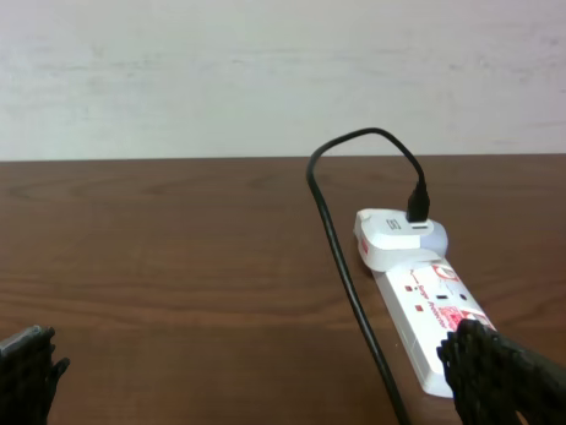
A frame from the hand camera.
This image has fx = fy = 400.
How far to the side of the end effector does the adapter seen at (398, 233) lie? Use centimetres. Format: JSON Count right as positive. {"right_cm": 13.0}
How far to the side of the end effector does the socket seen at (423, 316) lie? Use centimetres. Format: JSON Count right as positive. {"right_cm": 13.3}
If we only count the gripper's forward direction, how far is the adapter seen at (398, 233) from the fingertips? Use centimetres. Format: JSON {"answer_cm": 22.6}
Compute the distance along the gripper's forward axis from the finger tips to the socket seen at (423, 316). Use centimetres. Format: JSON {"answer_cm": 16.5}
